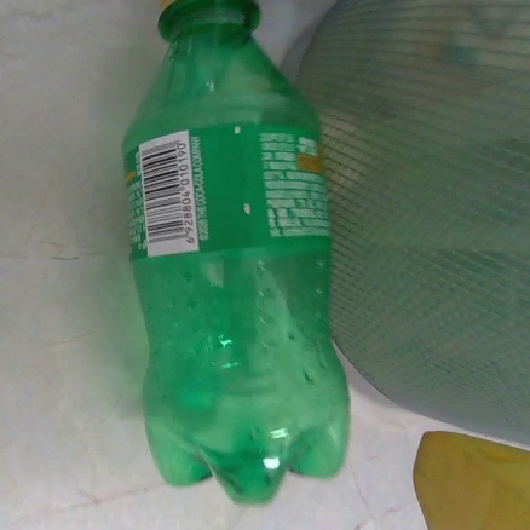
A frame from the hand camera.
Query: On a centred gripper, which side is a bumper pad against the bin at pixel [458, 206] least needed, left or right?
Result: Left.
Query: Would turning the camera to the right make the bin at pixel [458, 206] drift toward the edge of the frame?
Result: No.
